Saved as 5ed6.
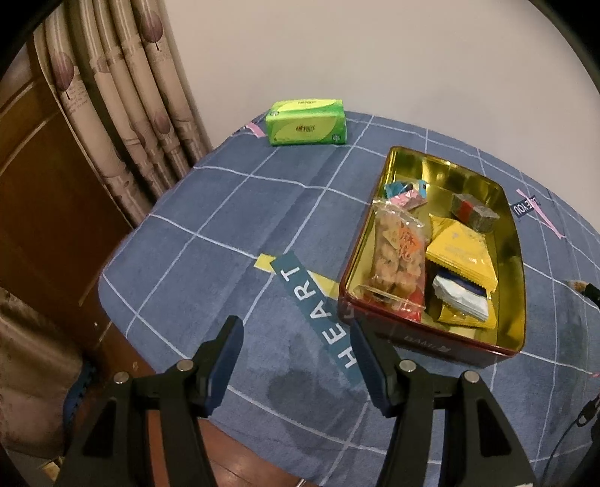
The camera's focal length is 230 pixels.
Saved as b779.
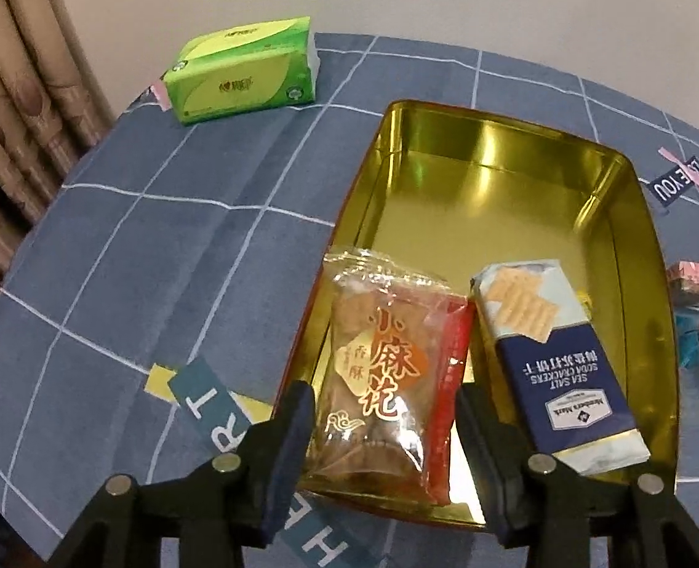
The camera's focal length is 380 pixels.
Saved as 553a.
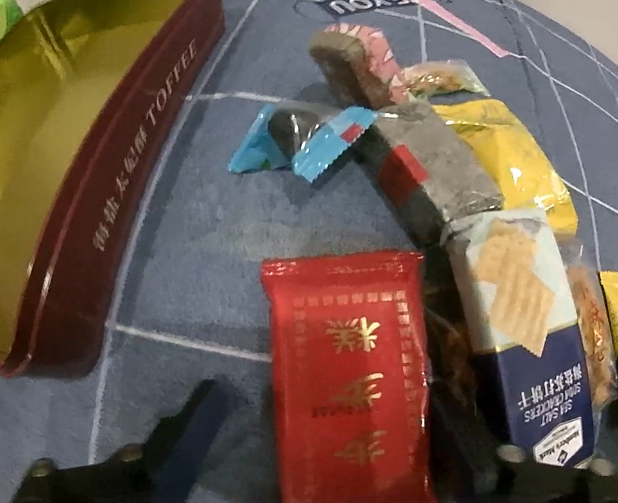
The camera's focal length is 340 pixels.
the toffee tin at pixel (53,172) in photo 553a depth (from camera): 14.3 cm
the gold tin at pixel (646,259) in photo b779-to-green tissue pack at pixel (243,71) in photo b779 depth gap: 10.7 cm
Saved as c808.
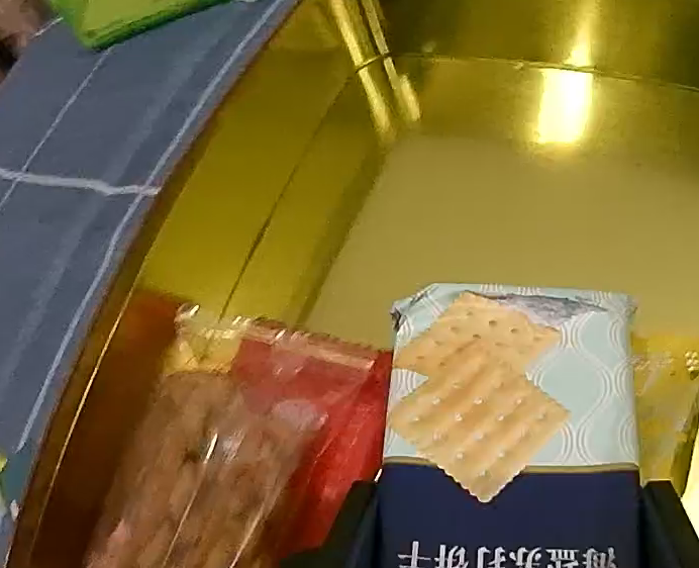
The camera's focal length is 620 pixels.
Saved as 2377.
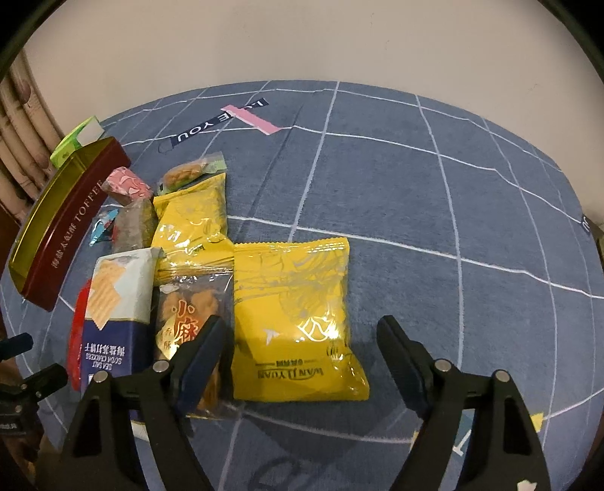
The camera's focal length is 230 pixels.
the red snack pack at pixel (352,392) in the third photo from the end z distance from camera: 9.7 cm
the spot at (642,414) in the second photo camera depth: 14.3 cm
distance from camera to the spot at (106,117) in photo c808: 29.7 cm
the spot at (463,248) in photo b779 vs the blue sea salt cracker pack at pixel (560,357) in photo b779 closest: The blue sea salt cracker pack at pixel (560,357) in photo b779
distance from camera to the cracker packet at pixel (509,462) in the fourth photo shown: 10.5 cm
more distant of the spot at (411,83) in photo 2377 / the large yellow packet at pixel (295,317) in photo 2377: The spot at (411,83) in photo 2377
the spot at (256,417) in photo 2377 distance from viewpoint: 10.7 cm
